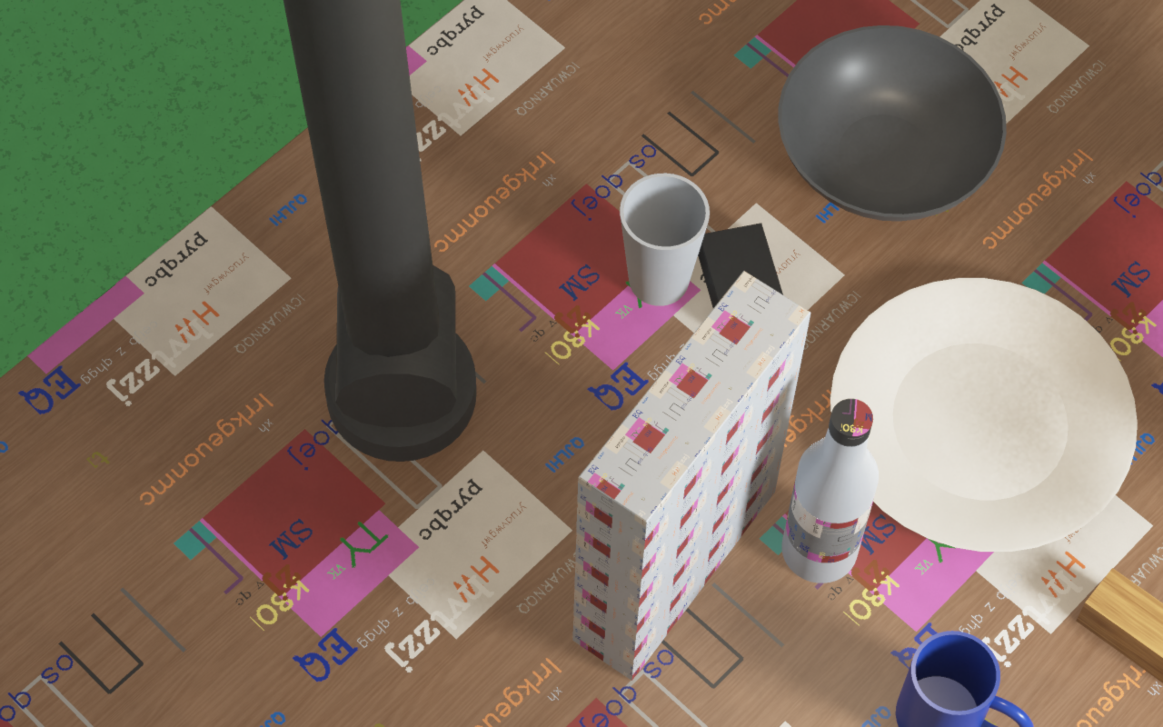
What's the straight distance from the box seen at <685, 474> over to the bottle seen at <832, 497>?
=> Approx. 0.19 metres.
how far away is the bowl seen at <891, 123> from the camera in this shot
=> Approx. 2.15 metres.
Let me know whether the box seen at <685, 474> is farther from the camera than 3.6 metres. (Y/N)
=> N.
depth from camera for the spot at pixel <907, 336>
=> Approx. 2.05 metres.
Guess how far the bottle seen at <832, 497> is from the lens.
=> Approx. 1.83 metres.
The cup seen at <662, 224> — depth?
=> Approx. 2.05 metres.
How far apart are the bowl seen at <891, 123> and the cup seen at <662, 224> in real space, point to point?
=> Approx. 0.24 metres.
The spot at pixel <689, 202> is how far from the camera?
=> Approx. 2.01 metres.
